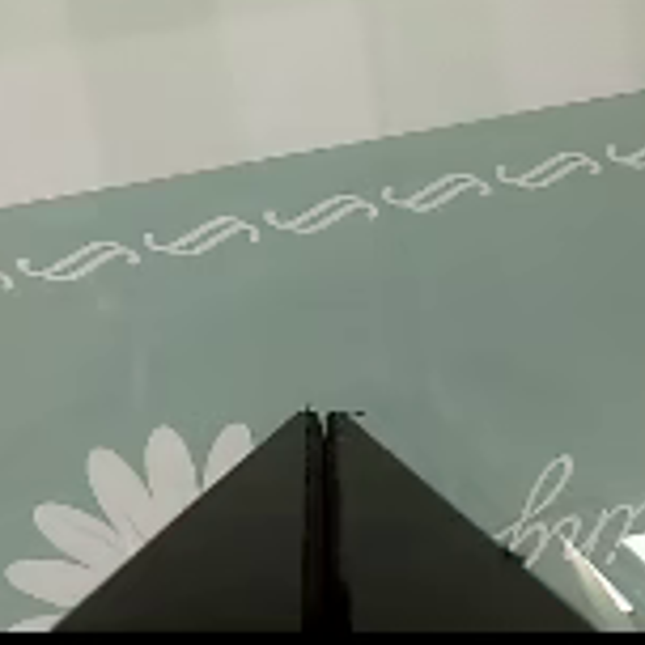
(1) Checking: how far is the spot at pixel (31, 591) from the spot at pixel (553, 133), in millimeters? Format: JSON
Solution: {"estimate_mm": 206}
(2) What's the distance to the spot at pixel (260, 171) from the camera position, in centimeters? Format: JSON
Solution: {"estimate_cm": 28.8}
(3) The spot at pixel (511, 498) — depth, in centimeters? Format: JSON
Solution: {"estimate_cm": 32.4}
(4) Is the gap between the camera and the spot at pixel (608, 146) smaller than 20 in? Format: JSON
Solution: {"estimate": true}
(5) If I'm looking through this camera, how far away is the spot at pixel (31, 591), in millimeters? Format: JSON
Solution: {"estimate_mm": 307}
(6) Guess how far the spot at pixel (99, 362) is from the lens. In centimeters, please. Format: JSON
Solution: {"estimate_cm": 29.3}
